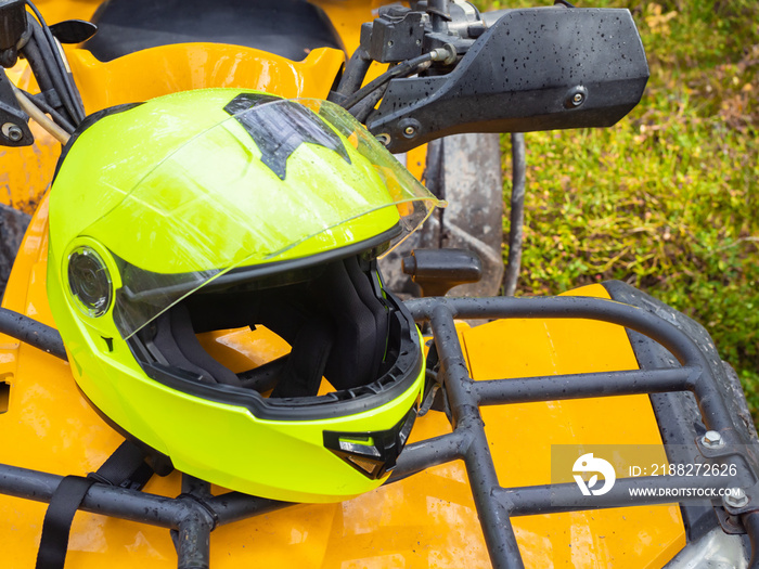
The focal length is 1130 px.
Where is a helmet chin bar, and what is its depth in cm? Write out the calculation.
Location: (300, 406)
Endpoints: (153, 378), (420, 370)
Size in pixels = sqrt((420 - 153)^2 + (378 - 370)^2) = 267 px
Physical size ≈ 18.2 cm
Depth = focal length * physical size / size in pixels = 1130 * 18.2 / 267 = 77.0 cm
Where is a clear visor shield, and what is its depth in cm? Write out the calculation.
Location: (255, 203)
Endpoints: (112, 251), (388, 154)
Size in pixels = sqrt((388 - 112)^2 + (251 - 154)^2) = 293 px
Physical size ≈ 19.5 cm
Depth = focal length * physical size / size in pixels = 1130 * 19.5 / 293 = 75.2 cm
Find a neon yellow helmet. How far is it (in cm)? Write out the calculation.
Location: (240, 264)
Endpoints: (136, 105), (357, 492)
Size in pixels = sqrt((357 - 136)^2 + (492 - 105)^2) = 446 px
Physical size ≈ 30.5 cm
Depth = focal length * physical size / size in pixels = 1130 * 30.5 / 446 = 77.3 cm
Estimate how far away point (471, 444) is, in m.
0.813
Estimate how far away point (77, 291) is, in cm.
78.2
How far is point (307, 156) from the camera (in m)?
0.775
